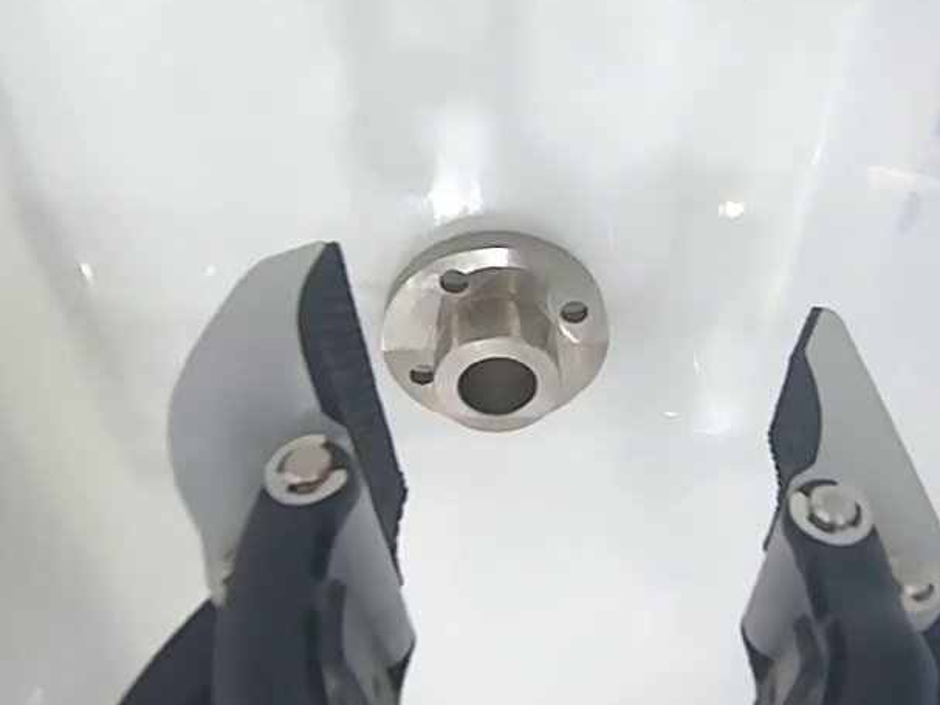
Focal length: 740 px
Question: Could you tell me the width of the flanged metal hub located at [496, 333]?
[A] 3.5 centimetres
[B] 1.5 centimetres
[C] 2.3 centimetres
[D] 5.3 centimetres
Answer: [D]

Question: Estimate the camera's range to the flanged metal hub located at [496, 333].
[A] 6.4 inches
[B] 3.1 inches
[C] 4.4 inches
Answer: [A]

